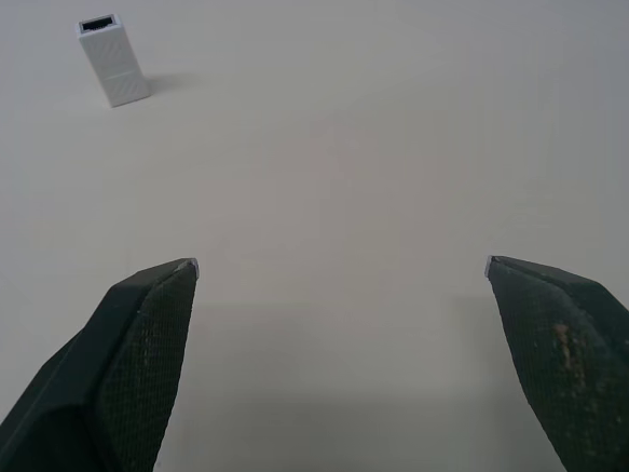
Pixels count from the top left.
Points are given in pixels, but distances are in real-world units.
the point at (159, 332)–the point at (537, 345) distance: 0.069 m
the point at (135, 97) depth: 0.212 m
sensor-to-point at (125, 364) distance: 0.063 m
